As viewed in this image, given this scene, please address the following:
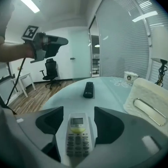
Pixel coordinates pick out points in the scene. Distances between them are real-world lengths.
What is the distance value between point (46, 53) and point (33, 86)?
2220 mm

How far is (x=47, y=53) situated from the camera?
0.168 m

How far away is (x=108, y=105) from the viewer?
6.87 inches

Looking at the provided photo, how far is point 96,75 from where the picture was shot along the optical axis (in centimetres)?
250.5

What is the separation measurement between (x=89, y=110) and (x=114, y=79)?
1.262ft

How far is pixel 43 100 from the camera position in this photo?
1055 mm

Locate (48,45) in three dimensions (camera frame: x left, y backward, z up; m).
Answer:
(0.147, -0.144, 0.161)

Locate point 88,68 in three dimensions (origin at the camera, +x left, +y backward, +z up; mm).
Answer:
(-218, -2162, 697)

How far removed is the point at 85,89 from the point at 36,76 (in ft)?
9.755

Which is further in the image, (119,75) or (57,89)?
(57,89)

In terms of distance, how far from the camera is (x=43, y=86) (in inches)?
68.00

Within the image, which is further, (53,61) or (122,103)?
(53,61)

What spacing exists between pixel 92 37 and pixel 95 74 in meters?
1.694

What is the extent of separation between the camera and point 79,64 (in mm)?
2017

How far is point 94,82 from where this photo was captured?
363 mm

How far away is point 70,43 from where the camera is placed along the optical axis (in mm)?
1595

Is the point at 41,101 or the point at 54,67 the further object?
the point at 54,67
